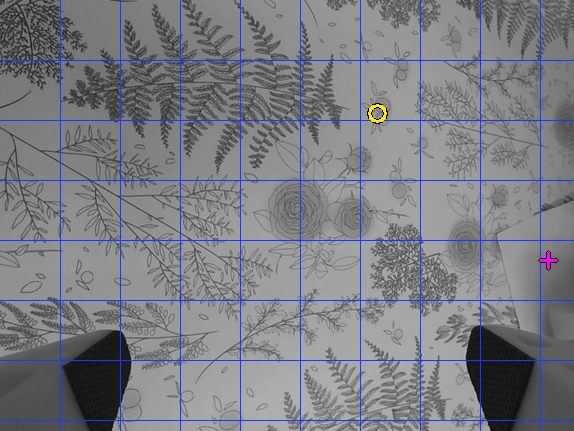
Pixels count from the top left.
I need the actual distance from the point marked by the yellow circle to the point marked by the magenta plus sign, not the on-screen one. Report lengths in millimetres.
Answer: 216
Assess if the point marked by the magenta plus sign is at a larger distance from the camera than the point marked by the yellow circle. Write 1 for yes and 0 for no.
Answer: 1
